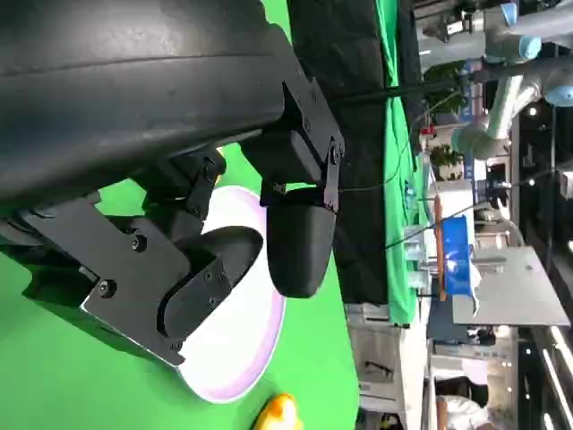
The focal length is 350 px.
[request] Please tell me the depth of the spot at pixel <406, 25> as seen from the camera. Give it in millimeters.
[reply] 1070
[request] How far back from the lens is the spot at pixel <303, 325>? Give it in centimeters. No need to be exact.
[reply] 52
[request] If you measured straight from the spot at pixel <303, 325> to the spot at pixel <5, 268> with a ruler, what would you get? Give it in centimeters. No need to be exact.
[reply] 40
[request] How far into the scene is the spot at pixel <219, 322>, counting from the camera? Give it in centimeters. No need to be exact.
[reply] 34
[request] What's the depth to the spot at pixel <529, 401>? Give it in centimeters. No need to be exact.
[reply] 355
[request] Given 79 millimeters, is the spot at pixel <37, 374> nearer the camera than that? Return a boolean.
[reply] false
